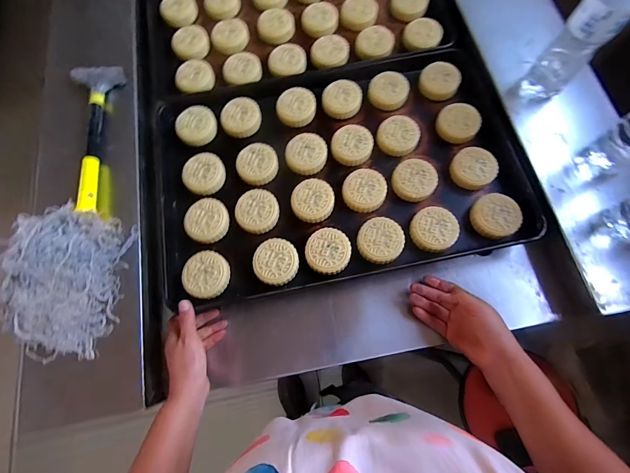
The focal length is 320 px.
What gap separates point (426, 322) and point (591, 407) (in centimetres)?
67.4

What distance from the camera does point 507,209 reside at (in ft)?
1.666

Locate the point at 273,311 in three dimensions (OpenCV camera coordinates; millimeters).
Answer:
(-67, 120, 517)

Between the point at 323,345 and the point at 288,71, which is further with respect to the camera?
the point at 288,71

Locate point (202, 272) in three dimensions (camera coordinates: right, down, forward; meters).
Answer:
(-0.174, 0.057, 0.499)

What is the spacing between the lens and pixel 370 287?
529 millimetres

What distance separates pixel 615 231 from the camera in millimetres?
477

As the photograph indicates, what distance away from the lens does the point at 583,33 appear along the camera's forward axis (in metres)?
0.439

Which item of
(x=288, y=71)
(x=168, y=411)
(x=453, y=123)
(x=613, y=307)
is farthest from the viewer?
(x=288, y=71)

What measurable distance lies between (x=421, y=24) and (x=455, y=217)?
40.1cm

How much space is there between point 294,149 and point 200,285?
0.277 metres

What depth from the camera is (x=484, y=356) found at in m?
0.430

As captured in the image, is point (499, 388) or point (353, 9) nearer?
point (499, 388)

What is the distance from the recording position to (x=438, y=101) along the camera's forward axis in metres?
0.608

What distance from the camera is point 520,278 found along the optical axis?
0.519 meters

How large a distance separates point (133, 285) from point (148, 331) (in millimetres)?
74

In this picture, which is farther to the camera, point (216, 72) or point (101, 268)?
point (216, 72)

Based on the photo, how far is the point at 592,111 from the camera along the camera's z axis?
1.901 ft

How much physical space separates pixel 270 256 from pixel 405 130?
322mm

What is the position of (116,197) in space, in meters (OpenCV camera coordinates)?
(-0.353, -0.069, 0.572)

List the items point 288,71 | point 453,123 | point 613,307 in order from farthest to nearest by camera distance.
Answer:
point 288,71 → point 453,123 → point 613,307

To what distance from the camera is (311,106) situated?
1.965ft

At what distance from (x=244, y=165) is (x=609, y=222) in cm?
57.9
